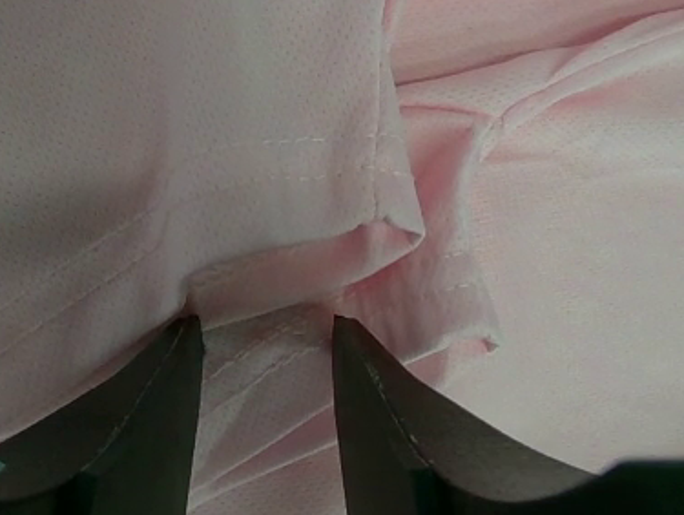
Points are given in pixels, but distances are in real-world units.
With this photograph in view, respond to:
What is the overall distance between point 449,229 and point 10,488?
105 mm

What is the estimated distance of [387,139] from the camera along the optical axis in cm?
14.2

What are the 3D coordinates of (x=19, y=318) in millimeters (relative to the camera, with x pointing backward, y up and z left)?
(-141, -13, 66)

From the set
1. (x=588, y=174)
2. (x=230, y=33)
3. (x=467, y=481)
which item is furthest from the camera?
(x=588, y=174)

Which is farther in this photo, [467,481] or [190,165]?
[190,165]

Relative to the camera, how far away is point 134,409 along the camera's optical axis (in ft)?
0.300

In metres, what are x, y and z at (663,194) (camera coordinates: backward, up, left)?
(-0.174, 0.015, -0.075)

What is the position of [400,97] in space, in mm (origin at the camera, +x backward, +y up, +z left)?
(-152, 34, -12)

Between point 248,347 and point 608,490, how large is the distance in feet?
0.392

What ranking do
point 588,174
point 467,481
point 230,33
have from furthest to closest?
point 588,174, point 230,33, point 467,481

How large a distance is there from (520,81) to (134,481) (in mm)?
117

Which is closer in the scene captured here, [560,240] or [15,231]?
[15,231]

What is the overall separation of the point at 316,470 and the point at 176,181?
7.4cm

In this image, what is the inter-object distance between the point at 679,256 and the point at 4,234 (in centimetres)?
15.4

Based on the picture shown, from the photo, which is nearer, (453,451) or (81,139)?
(453,451)

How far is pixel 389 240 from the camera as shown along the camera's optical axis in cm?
14.4

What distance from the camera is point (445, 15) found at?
153 mm

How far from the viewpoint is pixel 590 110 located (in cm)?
16.4

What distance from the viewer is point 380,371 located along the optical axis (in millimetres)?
111

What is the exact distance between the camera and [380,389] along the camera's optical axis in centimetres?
10.2

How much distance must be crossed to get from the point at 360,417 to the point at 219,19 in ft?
0.258

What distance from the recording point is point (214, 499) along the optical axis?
0.527ft

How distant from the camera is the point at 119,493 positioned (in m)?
0.075
